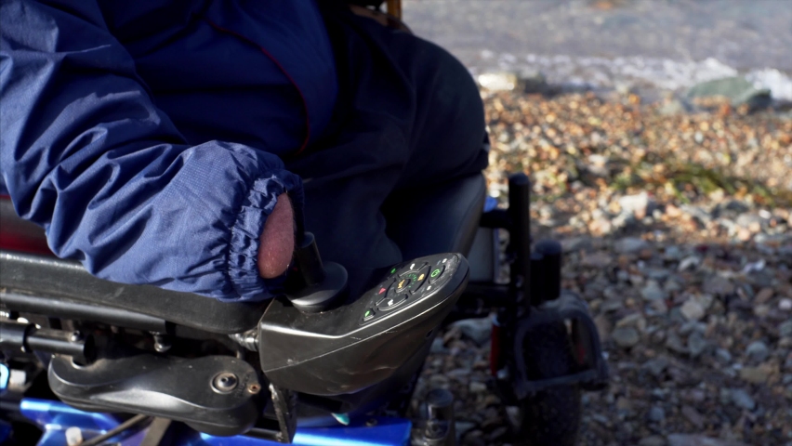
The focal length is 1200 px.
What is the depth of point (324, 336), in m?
1.011
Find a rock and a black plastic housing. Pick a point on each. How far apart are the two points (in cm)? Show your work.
Rock: pixel (732, 91), depth ≈ 315.4 cm
Black plastic housing: pixel (353, 337), depth ≈ 99.7 cm
Difference across the image ≈ 102.0 cm
Depth difference = 315.4 − 99.7 = 215.7 cm
Distance = √(difference across the image² + depth difference²) = √(102.0² + 215.7²) = 238.6 cm
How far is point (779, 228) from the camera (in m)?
2.130
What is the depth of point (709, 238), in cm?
209.7
